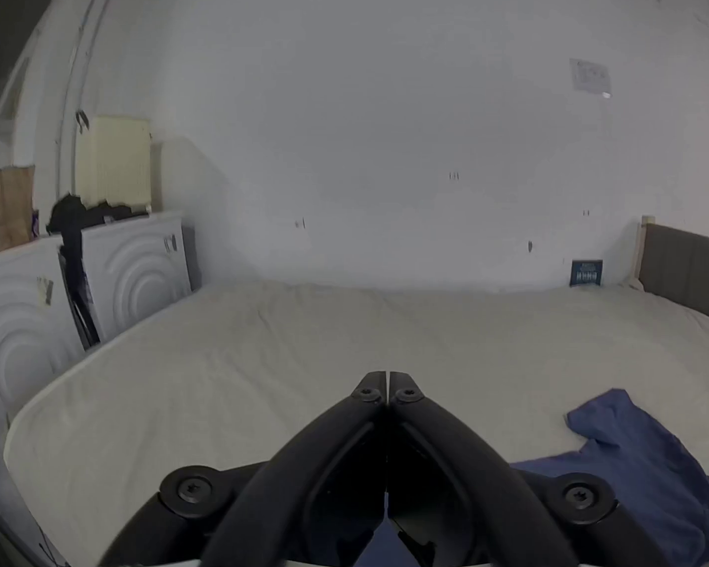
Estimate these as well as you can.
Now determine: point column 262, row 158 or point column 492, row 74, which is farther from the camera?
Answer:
point column 262, row 158
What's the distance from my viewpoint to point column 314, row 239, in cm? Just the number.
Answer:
119.4
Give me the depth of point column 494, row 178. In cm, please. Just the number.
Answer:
95.7
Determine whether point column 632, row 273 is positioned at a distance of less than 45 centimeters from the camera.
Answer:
no
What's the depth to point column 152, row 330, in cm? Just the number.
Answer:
75.6
